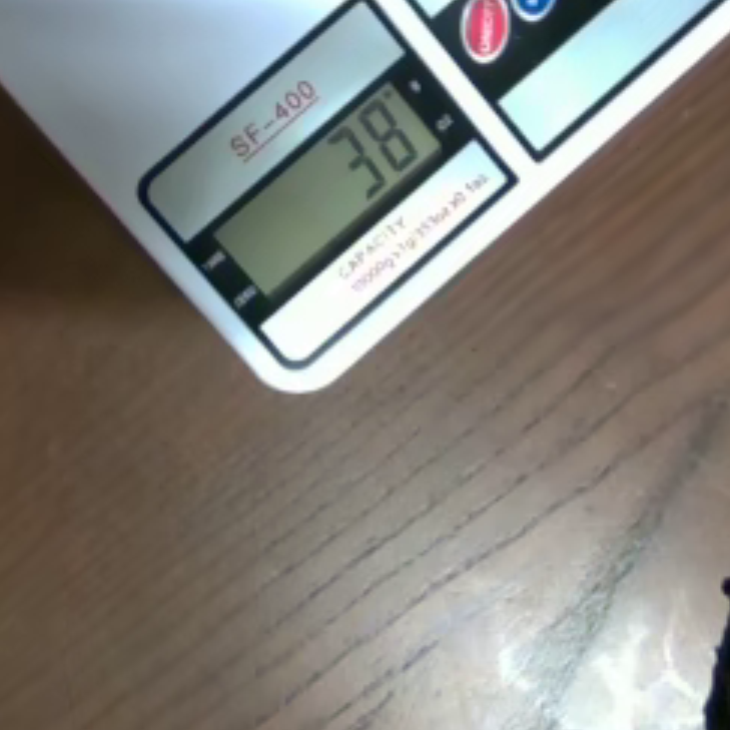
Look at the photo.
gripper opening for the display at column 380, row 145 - 0.7 inches.
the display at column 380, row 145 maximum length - 2.0 inches.
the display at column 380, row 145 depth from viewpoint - 8.5 inches.
